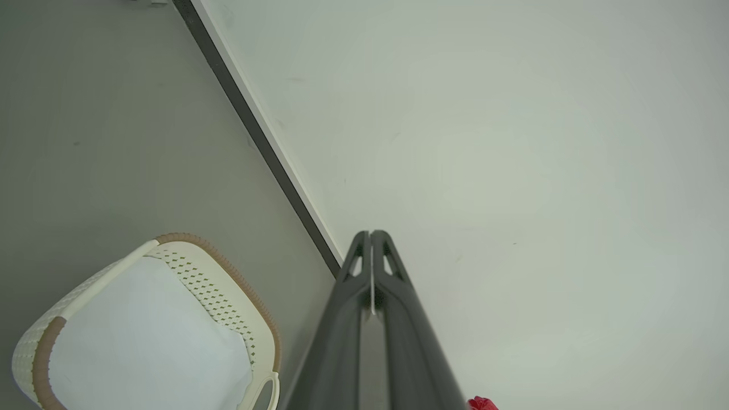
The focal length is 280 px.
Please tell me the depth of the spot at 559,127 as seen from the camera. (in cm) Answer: About 61.7 cm
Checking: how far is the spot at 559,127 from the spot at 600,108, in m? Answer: About 0.084 m
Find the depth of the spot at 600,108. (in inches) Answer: About 22.9 in
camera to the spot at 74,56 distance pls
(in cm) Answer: About 40.5 cm
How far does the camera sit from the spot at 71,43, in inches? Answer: About 15.9 in
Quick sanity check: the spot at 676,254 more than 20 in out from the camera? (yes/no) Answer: Yes
